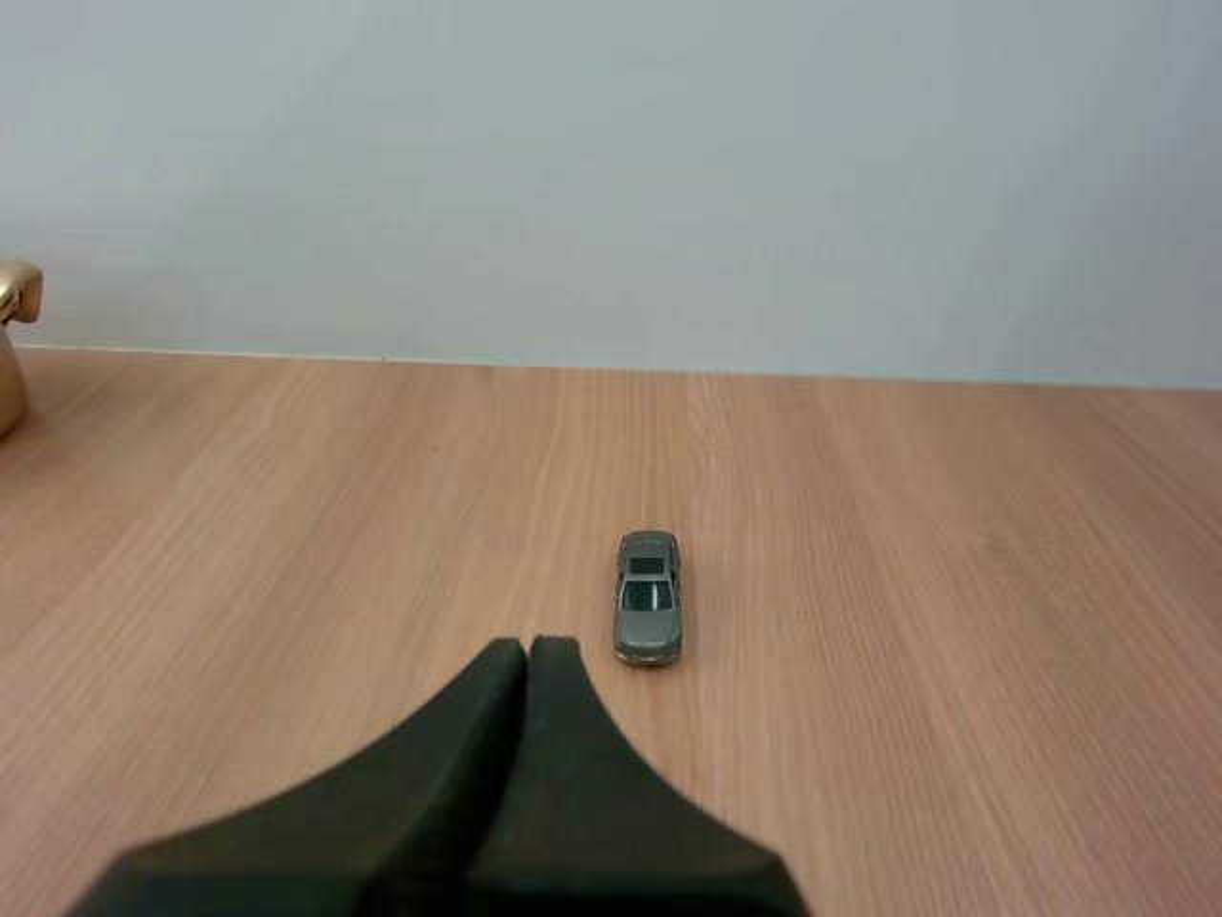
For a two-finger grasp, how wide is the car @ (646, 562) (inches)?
Best guess: 1.0 inches.

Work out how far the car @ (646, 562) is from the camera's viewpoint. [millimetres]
That's 300 millimetres.

